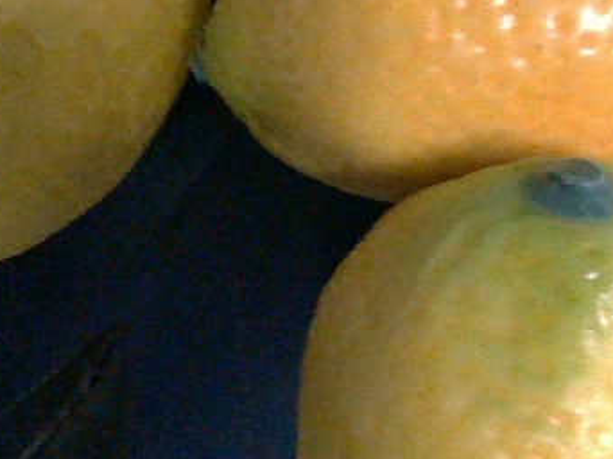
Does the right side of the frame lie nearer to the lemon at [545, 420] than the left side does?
yes
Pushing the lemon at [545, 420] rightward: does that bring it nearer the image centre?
no
